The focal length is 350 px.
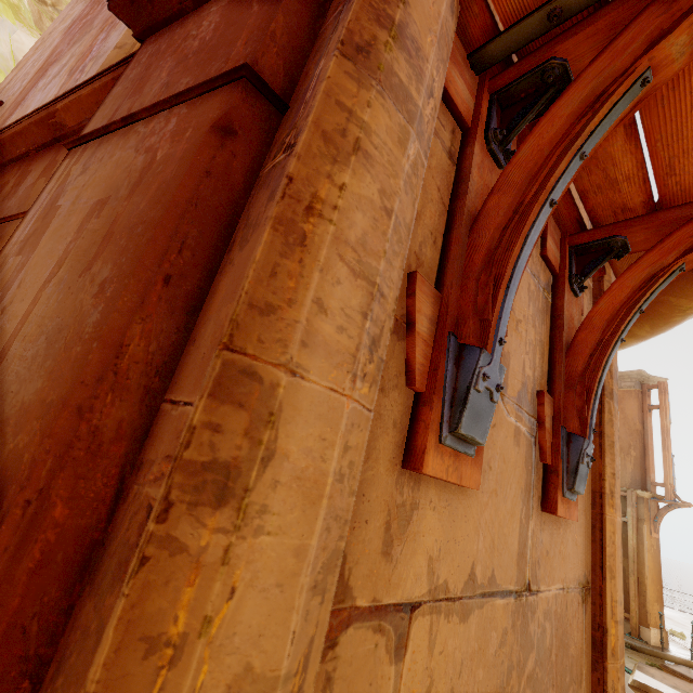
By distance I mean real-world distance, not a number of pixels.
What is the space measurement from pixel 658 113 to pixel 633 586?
1575cm

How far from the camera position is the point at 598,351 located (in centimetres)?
170

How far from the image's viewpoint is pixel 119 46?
3467 mm

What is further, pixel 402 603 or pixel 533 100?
pixel 533 100

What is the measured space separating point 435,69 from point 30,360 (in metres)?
1.33

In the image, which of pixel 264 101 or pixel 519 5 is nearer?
pixel 264 101

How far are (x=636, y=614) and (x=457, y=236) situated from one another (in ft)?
53.3

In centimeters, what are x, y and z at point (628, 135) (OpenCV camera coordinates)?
(118, -88, 145)

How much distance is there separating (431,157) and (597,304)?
1.23 meters

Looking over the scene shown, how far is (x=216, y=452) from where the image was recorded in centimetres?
49

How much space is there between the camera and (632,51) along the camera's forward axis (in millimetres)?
979

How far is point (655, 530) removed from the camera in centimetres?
1189

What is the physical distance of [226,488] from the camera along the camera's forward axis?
0.48 m

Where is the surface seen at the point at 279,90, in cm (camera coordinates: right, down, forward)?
(-20, -79, 106)

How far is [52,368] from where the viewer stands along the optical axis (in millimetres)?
769

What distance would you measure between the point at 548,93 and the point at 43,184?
9.36 ft

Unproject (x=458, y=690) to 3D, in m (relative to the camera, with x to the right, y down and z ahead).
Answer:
(0.32, 0.98, 0.99)

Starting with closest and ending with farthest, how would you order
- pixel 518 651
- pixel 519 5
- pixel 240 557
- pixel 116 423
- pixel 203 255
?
pixel 240 557
pixel 116 423
pixel 203 255
pixel 519 5
pixel 518 651

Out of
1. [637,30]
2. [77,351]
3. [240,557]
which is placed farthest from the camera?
[637,30]

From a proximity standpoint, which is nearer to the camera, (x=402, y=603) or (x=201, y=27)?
(x=402, y=603)

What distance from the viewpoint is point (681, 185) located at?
1591mm

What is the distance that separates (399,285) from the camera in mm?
825

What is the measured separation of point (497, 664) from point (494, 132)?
6.07 feet
